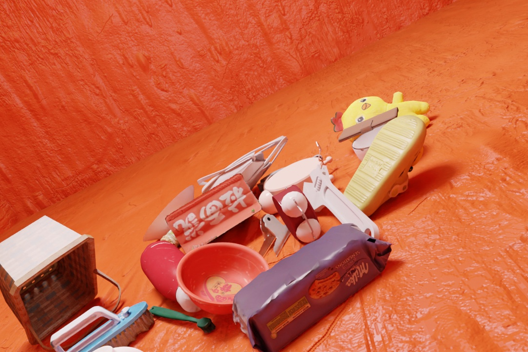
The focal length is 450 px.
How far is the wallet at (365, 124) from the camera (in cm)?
88.9
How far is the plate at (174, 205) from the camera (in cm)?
107.1
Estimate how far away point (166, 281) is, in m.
0.713
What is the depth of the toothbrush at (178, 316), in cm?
67.3
